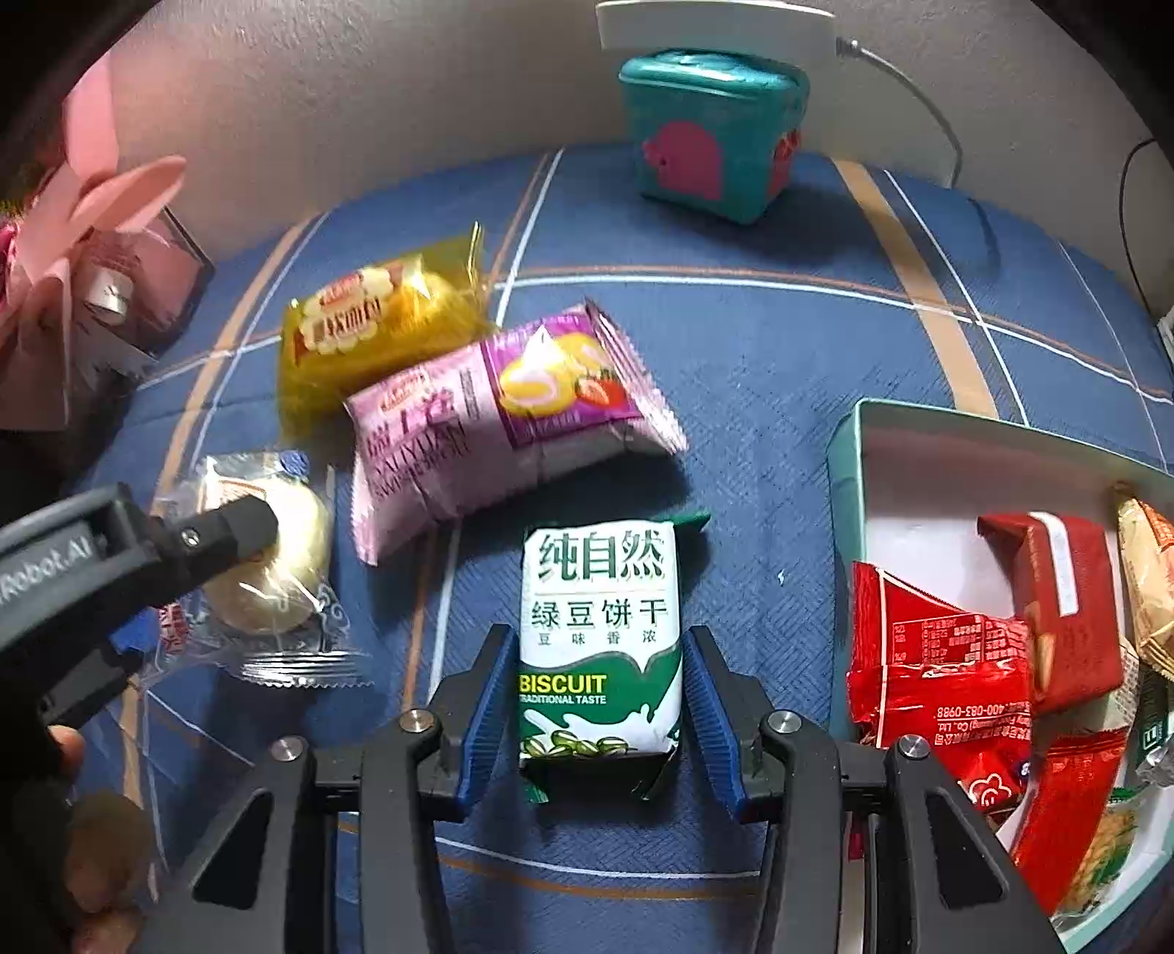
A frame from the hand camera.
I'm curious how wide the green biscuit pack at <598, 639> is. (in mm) Approximately 37 millimeters
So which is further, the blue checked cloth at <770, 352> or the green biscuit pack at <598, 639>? The blue checked cloth
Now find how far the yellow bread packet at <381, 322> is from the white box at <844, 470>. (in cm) Approximately 15.7 centimeters
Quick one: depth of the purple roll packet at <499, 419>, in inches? Approximately 4.8 inches
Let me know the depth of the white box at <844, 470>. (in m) Approximately 0.116 meters
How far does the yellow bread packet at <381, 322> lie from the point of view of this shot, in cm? Approximately 13.5 centimeters
